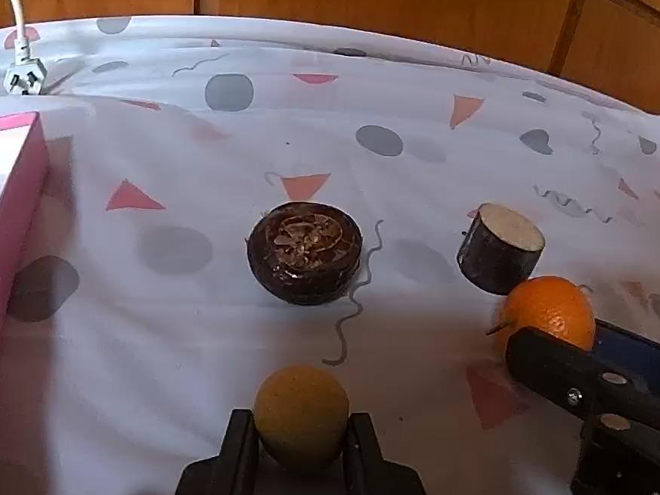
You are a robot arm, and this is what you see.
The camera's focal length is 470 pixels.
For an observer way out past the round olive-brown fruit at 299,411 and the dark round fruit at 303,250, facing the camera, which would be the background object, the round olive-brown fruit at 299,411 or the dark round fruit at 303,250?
The round olive-brown fruit.

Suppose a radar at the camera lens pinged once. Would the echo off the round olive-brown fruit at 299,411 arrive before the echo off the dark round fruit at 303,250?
Yes.

